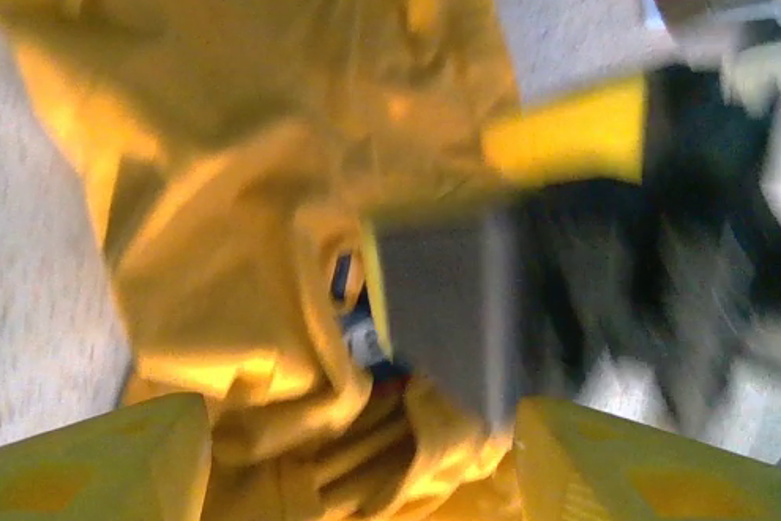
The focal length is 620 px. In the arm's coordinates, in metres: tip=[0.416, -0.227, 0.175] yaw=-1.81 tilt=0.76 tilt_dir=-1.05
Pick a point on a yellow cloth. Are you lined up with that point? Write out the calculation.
Yellow cloth: at (245, 10)
Spot straight below the gripper: (144, 317)
Error right in the picture ≈ 0.044 m
Error up in the picture ≈ 0.114 m
Picture right, in the arm's axes = (cos(yaw), sin(yaw)) = (cos(-1.81), sin(-1.81)) = (-0.237, -0.972)
Picture up, in the arm's axes = (-sin(yaw), cos(yaw)) = (0.972, -0.237)
Move = error right × picture right + error up × picture up = 0.044 × (-0.237, -0.972) + 0.114 × (0.972, -0.237) = (0.100, -0.070) m
Target = tip + move = (0.416, -0.227) + (0.100, -0.070) = (0.516, -0.297) m
Length of the move = √(0.100² + (-0.070)²) = 0.122 m
Lined up (within 0.02 m)? 0.122 ≥ 0.02, so no
